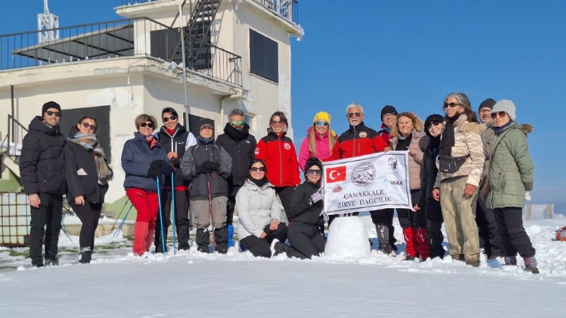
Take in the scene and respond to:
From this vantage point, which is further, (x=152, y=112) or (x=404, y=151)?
(x=152, y=112)

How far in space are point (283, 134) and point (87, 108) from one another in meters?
9.11

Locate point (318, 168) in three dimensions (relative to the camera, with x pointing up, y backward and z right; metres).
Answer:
(-0.13, -7.60, 0.47)

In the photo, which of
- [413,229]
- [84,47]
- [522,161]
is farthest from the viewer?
[84,47]

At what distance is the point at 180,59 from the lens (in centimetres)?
1747

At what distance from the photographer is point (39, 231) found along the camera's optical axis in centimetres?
677

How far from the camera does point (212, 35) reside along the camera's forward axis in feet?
60.9

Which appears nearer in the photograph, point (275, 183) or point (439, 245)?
point (439, 245)

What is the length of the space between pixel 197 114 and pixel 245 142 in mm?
9213

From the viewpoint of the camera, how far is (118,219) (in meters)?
14.5

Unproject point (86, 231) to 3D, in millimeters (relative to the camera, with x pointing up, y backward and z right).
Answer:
(-853, -6766, -2316)

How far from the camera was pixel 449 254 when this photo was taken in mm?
6809

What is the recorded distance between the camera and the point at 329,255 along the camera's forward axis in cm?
702

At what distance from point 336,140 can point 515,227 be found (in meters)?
3.05

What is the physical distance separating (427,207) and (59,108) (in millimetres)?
4639

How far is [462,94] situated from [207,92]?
469 inches

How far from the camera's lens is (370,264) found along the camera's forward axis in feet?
20.3

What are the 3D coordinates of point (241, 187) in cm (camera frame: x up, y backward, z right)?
(-38, -779, -57)

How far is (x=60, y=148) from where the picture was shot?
6977mm

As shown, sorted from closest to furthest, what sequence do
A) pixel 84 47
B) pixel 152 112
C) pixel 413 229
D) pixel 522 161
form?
pixel 522 161
pixel 413 229
pixel 152 112
pixel 84 47

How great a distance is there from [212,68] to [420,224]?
39.1 ft

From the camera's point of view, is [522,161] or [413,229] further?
[413,229]

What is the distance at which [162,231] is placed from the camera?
741cm
